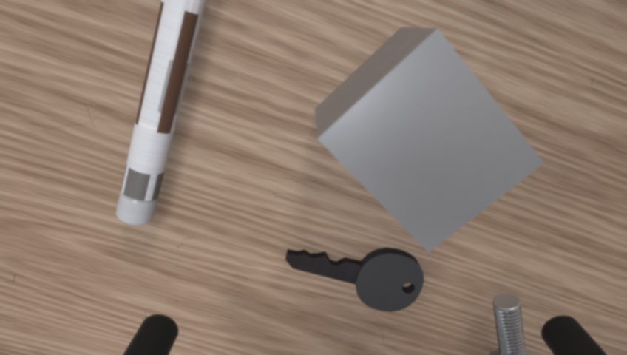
Query: Tell me the distance between the camera and the bolt at pixel <509, 325>. [inches]
Result: 5.1
Query: Estimate the camera's range to the point at <177, 191>. [inches]
Result: 5.0
Query: Of the pen at pixel <159, 108> and the key at pixel <369, 275>, which one is farther from the camera?
Result: key
Query: how much farther is the point at <253, 77> compared to the block at pixel <424, 135>
[inches]
Result: 1.1
